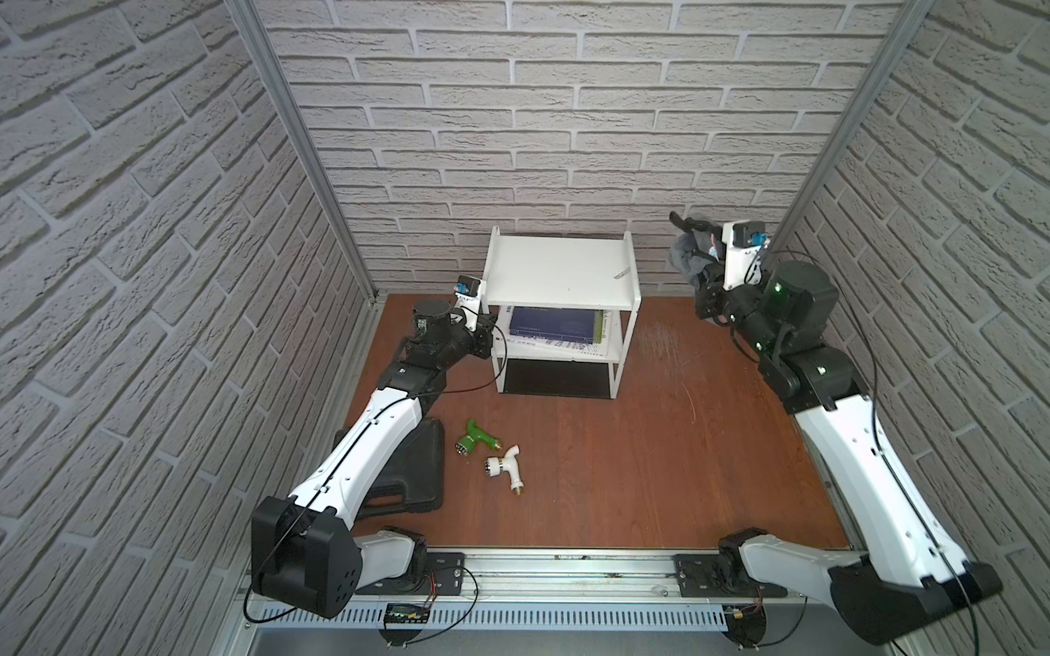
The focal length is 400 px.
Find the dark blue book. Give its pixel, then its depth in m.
(571, 324), 0.886 m
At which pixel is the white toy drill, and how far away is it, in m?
(507, 462), 0.872 m
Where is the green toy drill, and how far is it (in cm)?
(466, 445), 88.6 cm
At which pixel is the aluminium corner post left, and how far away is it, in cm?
(249, 15), 70.6 cm
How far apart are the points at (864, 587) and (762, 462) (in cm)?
51.1
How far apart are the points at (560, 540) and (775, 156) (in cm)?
98.6
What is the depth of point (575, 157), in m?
0.934
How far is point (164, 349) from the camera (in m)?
0.571
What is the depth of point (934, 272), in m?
0.673
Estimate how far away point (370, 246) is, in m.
1.128
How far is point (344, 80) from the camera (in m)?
0.807
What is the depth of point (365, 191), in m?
1.001
